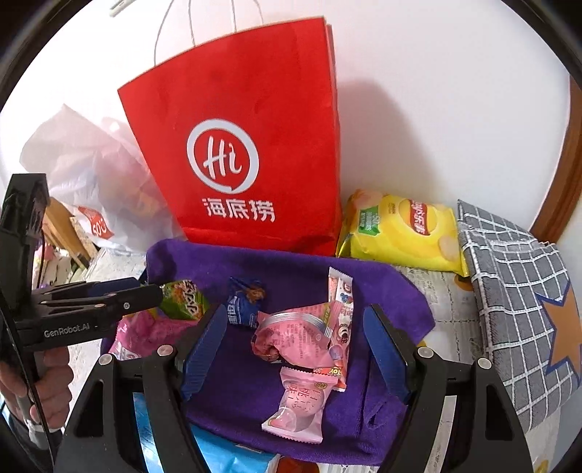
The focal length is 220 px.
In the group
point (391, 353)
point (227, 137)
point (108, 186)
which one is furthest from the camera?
point (108, 186)

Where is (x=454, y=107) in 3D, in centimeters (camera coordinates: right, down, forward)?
(21.9, -19.2, 20.4)

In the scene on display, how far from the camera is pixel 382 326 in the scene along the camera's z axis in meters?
0.09

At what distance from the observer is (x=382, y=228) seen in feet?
0.85

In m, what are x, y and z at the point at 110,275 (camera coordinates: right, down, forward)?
(-0.353, 0.054, 0.317)

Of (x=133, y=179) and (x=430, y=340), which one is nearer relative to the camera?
(x=430, y=340)

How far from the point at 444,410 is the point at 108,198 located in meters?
0.49

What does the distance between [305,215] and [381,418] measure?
0.673 feet

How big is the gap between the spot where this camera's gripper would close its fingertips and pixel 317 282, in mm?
133

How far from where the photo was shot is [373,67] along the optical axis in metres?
0.20

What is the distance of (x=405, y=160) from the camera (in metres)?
0.28

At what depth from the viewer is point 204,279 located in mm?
288

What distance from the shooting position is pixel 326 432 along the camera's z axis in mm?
151

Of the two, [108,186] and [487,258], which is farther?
[108,186]

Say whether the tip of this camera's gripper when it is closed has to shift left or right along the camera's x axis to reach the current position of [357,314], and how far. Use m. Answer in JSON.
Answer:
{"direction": "right", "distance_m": 0.065}

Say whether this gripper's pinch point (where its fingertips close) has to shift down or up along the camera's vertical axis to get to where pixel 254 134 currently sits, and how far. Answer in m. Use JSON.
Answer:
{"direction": "up", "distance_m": 0.133}

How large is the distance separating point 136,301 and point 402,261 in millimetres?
279

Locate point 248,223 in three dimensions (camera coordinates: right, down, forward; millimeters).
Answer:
(-56, -28, 258)

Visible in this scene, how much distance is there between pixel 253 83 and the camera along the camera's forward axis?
0.14m

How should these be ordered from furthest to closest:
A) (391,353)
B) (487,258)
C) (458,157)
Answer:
(458,157)
(487,258)
(391,353)

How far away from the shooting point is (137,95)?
14.6 centimetres

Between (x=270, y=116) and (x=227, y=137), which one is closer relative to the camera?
(x=270, y=116)

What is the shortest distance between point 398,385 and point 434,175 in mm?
325

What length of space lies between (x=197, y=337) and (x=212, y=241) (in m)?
0.23

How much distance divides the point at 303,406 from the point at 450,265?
0.24 meters

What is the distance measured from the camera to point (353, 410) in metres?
0.16

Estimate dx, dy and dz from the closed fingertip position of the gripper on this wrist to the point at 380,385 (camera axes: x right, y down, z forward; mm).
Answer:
(72, 82, 27)
